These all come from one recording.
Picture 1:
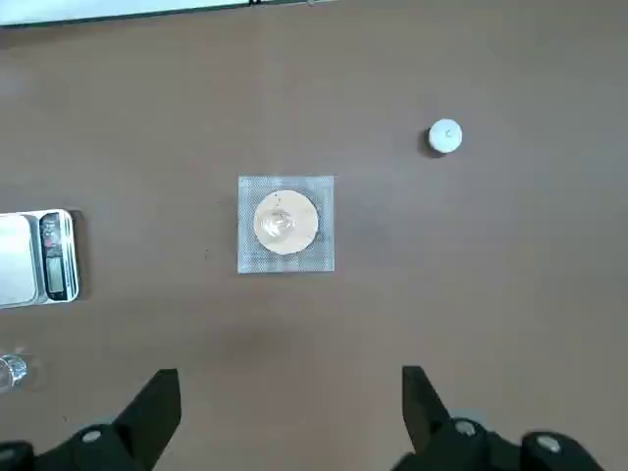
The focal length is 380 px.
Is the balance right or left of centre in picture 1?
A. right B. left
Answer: B. left
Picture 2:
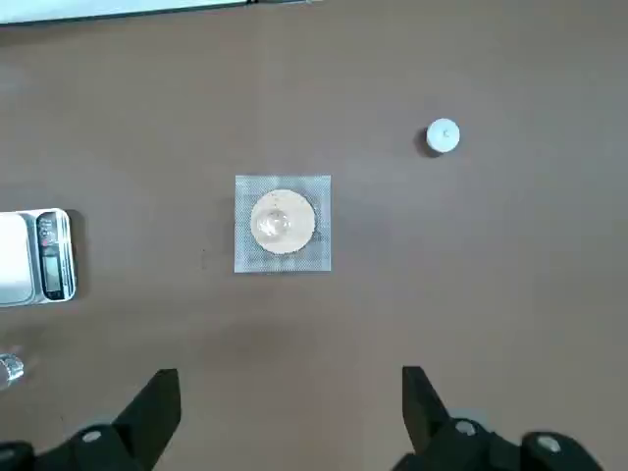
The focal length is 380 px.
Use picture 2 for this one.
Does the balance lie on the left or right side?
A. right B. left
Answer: B. left
